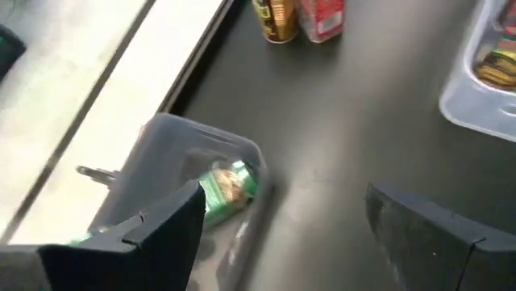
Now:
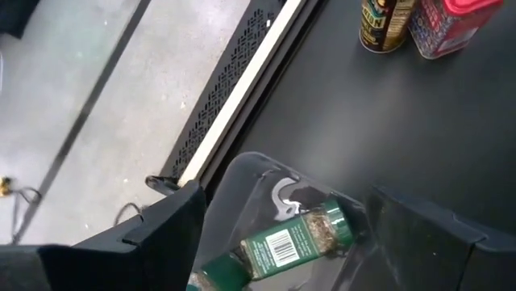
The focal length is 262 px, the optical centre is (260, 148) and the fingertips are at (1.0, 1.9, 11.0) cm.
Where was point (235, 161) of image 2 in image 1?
[152, 120]
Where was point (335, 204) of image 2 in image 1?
[238, 157]
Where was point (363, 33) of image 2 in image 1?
[263, 28]
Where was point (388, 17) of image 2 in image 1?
[269, 6]
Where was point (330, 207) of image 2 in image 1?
[234, 160]
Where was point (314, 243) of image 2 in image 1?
[221, 194]
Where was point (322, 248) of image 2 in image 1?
[227, 198]
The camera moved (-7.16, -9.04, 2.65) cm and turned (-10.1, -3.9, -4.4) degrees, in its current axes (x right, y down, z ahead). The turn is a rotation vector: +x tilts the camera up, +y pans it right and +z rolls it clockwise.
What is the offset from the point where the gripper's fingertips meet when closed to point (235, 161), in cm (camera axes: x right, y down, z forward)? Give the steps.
Match in image 1: (152, 120)
Lens distortion: small
With the camera's turn undone = (152, 120) rotated by (10.1, 3.9, 4.4) degrees = (173, 65)
Shift in y = 65 − 161 = -96 px
Pixels from centre = 65 − 148 = -83 px
Depth = (focal length × move down − pixels from centre × move ahead) / shift = (262 × (-9.04) − (-83) × 2.65) / (-96) = (-2368.48 − (-219.95)) / (-96) = -2148.53 / (-96) = 22.4 cm
Right of the camera = (x − centre x) × depth / focal length = (235 − 260) × 22.4 / 262 = -2.1 cm
Down from the camera = (y − centre y) × depth / focal length = (161 − 148) × 22.4 / 262 = 1.1 cm
From the fingertips = (right, down, depth) − fingertips = (-2.1, 1.1, 22.4) − (1.0, 1.9, 11.0) = (-3.1, -0.8, 11.4) cm
Between the fingers? no
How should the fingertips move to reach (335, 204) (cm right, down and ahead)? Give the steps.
Match in image 1: (238, 157)
Lens distortion: small
With the camera's turn undone = (238, 157) rotated by (10.1, 3.9, 4.4) degrees = (257, 110)
Shift in y = 110 − 204 = -94 px
Pixels from centre = 110 − 148 = -38 px
Depth = (focal length × move down − pixels from centre × move ahead) / shift = (262 × (-9.04) − (-38) × 2.65) / (-94) = (-2368.48 − (-100.7)) / (-94) = -2267.78 / (-94) = 24.1 cm
Right of the camera = (x − centre x) × depth / focal length = (335 − 260) × 24.1 / 262 = 6.9 cm
Down from the camera = (y − centre y) × depth / focal length = (204 − 148) × 24.1 / 262 = 5.2 cm
From the fingertips = (right, down, depth) − fingertips = (6.9, 5.2, 24.1) − (1.0, 1.9, 11.0) = (5.9, 3.3, 13.1) cm
Between the fingers? no
